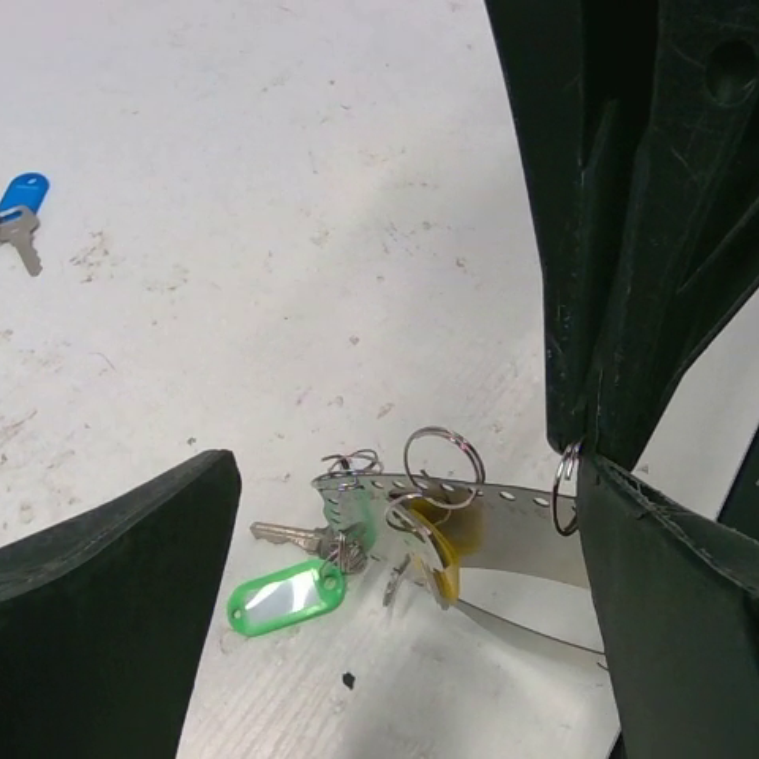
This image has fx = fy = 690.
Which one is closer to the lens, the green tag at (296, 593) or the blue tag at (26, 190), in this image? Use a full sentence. Out of the green tag at (296, 593) and the blue tag at (26, 190), closest to the camera is the green tag.
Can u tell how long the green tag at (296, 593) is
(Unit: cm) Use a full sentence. The estimated length of the green tag at (296, 593) is 4.9 cm.
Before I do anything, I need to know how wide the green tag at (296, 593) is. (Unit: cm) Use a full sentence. The width across the green tag at (296, 593) works out to 2.3 cm.
